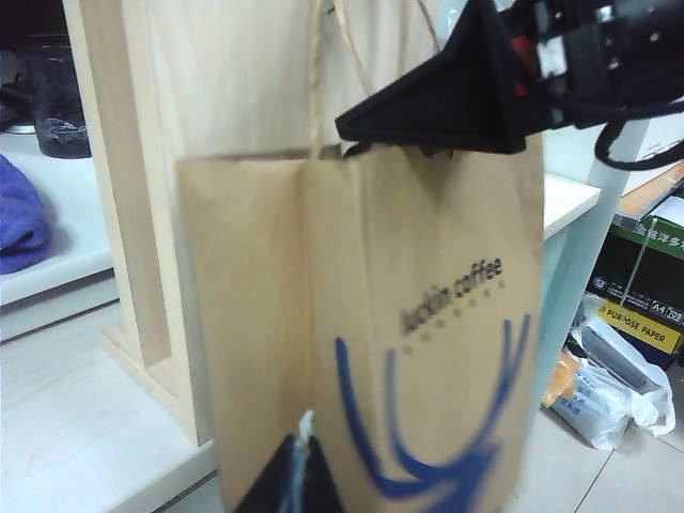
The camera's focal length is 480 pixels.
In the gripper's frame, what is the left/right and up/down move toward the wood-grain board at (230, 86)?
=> Left 4.5 cm; up 4.2 cm
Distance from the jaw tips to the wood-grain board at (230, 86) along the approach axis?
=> 15.7 cm
